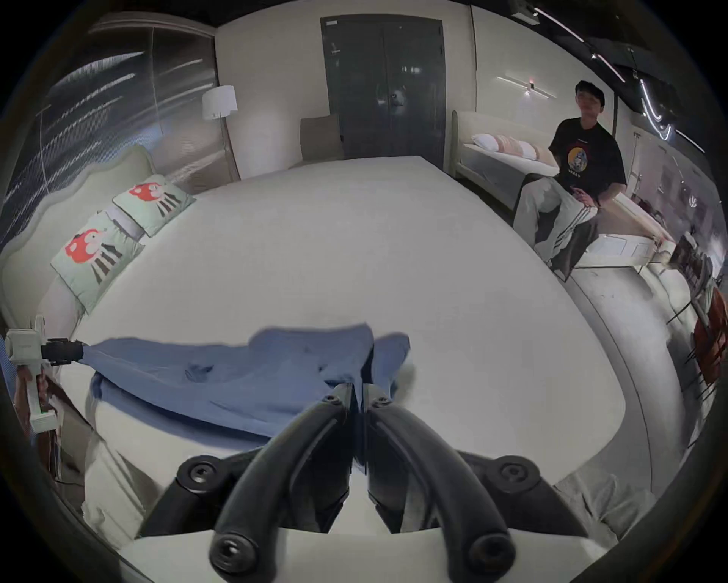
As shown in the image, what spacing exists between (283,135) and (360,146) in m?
0.993

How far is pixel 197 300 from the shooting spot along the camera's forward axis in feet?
1.146

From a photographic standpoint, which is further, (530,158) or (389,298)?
(530,158)

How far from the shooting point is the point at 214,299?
348 millimetres

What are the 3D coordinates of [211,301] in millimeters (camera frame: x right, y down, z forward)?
(-291, 18, 344)

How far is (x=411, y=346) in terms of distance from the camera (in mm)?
266

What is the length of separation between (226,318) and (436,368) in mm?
330

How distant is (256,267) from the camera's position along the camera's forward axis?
0.406 m

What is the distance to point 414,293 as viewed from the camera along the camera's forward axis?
32.9 centimetres

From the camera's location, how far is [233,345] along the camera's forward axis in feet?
0.897

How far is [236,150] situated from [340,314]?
3.085 m

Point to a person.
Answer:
(579, 172)

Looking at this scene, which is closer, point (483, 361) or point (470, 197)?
point (483, 361)

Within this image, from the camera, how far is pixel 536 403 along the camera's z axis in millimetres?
191

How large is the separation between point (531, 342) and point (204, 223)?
101.8 cm

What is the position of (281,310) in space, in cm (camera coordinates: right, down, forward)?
(-12.8, 2.8, 32.0)

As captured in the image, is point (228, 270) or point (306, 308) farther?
point (228, 270)

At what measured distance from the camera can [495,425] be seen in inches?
7.27
